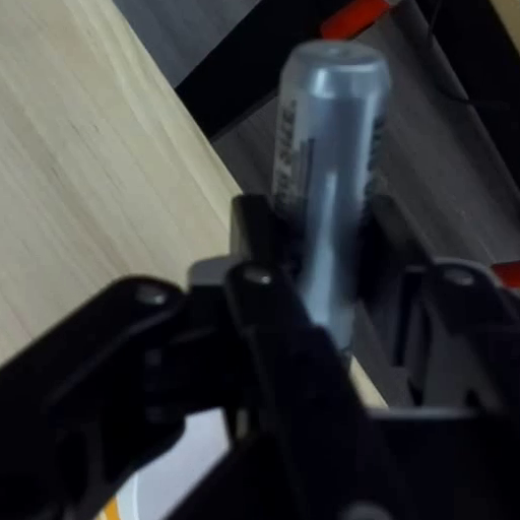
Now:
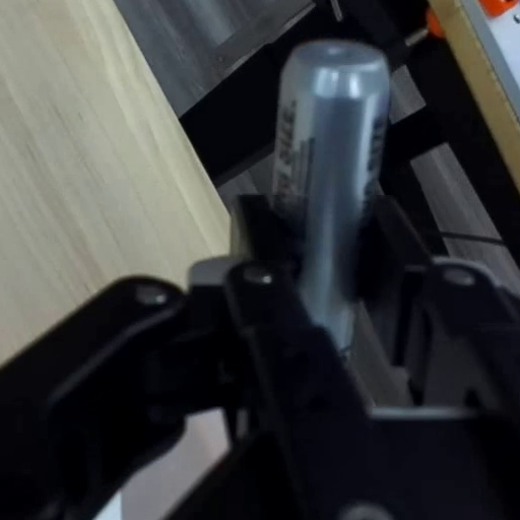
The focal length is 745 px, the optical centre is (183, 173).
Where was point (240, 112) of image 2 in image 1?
[278, 34]
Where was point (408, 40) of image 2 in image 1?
out of view
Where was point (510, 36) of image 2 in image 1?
out of view
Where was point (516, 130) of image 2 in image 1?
out of view
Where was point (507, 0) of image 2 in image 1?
out of view
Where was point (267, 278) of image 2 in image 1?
on the gripper
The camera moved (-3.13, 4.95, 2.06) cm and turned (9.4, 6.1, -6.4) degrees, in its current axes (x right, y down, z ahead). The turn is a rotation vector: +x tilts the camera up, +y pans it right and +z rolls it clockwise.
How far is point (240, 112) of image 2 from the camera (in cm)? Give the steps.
In image 1: (278, 34)
Lens distortion: small
Corrected for the turn = (278, 34) rotated by (-9.4, -6.1, 6.4) degrees = (205, 165)
Shift in y = 165 - 112 = 53 px
Pixels from centre = 165 - 173 = -8 px
Depth = (focal length * move down - pixels from centre * move ahead) / shift = (745 * 4.95 - (-8) * 2.06) / 53 = (3687.75 - (-16.48)) / 53 = 3704.23 / 53 = 69.9 cm
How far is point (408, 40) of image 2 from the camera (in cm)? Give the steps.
In image 1: out of view, so can't triangulate
Depth ≈ 50.2 cm
